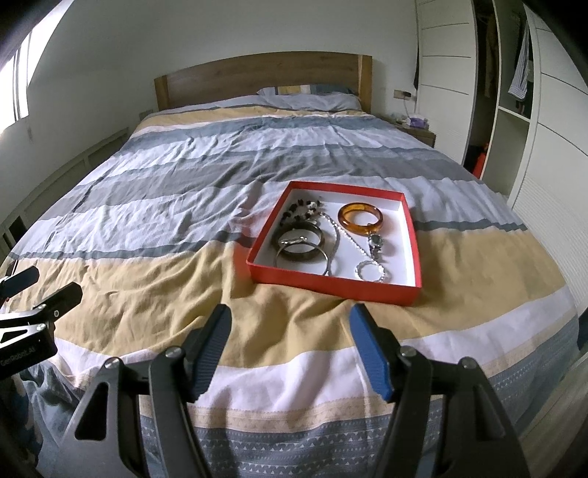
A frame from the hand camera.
<question>Tell me if the spot at 142,337 is farther away than the spot at 249,118. (yes/no)</question>
<answer>no</answer>
<question>How far from the camera would you say the spot at 292,382 is? (Unit: inches) No need to be exact. Answer in a sentence.</question>
<answer>It's roughly 7 in from the lens.</answer>
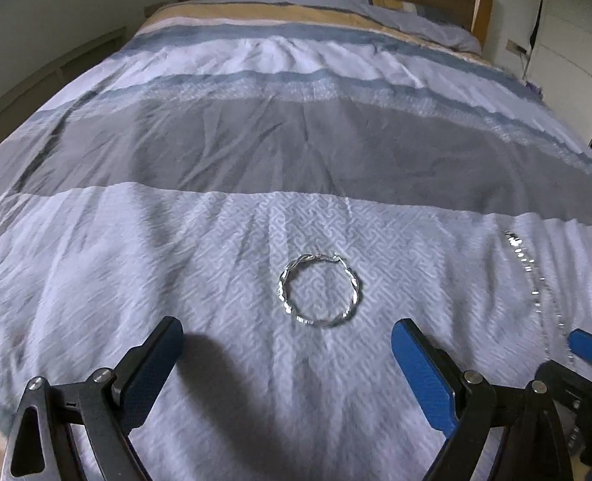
<question>Tell me if the spot at 263,69 is farther away than the spot at 138,335. (yes/no)</question>
<answer>yes</answer>
<question>How far from the camera would you say the spot at 373,33 is? (Unit: inches) No need to be exact. Answer in a sentence.</question>
<answer>It's roughly 28 in from the lens.</answer>
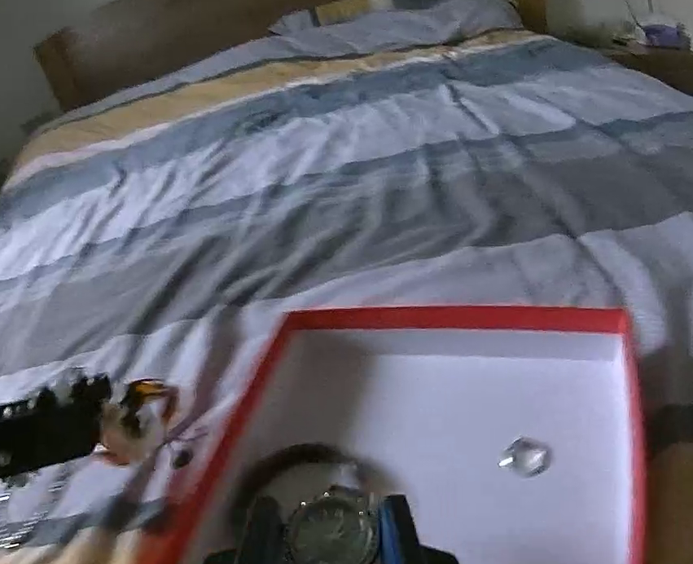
<question>Tell me if the spot at 135,379 is farther away than the spot at 84,539. (yes/no)</question>
<answer>yes</answer>
<question>How far from the camera would you say the spot at 404,274 is? (Unit: inches) No need to be exact. Answer in a sentence.</question>
<answer>It's roughly 15 in from the lens.</answer>
